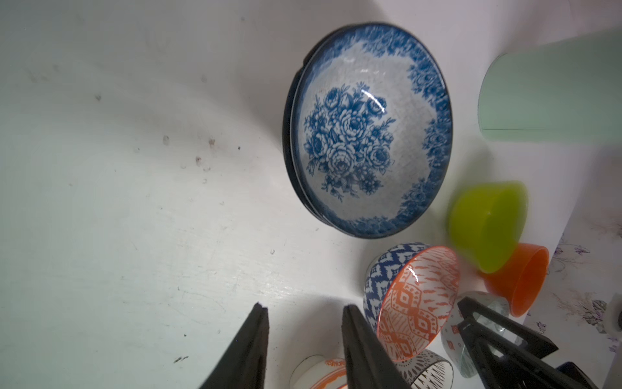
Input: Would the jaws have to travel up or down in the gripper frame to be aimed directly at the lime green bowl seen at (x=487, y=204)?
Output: Down
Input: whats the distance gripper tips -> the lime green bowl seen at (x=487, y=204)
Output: Approx. 25.9 centimetres
